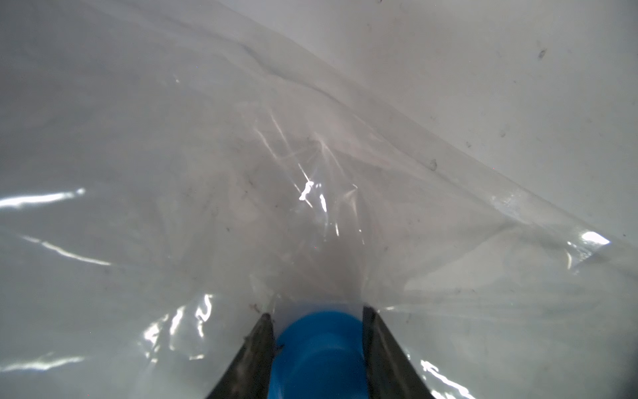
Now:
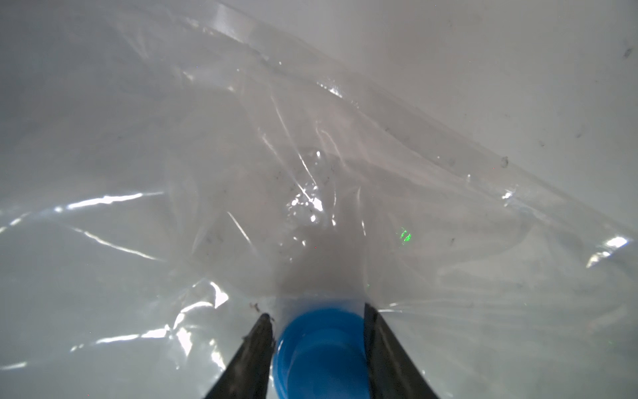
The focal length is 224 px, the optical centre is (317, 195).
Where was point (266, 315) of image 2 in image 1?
on the gripper
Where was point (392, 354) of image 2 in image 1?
on the gripper
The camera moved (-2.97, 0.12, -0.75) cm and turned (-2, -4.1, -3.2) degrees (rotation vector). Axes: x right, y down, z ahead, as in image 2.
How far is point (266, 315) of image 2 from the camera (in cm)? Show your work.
Same point in image 1: it moves with the camera, so can't triangulate
Depth ≈ 9.1 cm
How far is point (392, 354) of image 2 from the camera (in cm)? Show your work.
Same point in image 1: it moves with the camera, so can't triangulate
Depth ≈ 7.0 cm
